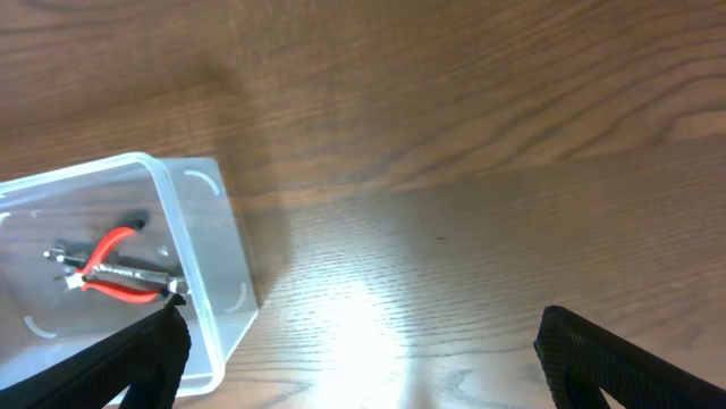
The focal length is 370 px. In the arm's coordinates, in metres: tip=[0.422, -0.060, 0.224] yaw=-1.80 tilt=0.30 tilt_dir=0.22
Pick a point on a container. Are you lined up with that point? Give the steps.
Container: pixel (66, 203)
Spot straight below the gripper: (396, 200)
Error right in the picture ~ -0.335 m
Error up in the picture ~ -0.011 m
Picture right, in the arm's axes = (cos(yaw), sin(yaw)) = (cos(-1.80), sin(-1.80)) = (-0.227, -0.974)
Picture up, in the arm's axes = (-sin(yaw), cos(yaw)) = (0.974, -0.227)
Move = error right * picture right + error up * picture up = -0.335 * (-0.227, -0.974) + (-0.011) * (0.974, -0.227) = (0.065, 0.329) m
Target = tip + move = (0.422, -0.060) + (0.065, 0.329) = (0.487, 0.269) m
Distance to move = sqrt(0.065**2 + 0.329**2) = 0.335 m
Lined up (within 0.02 m)? 0.335 >= 0.02, so no
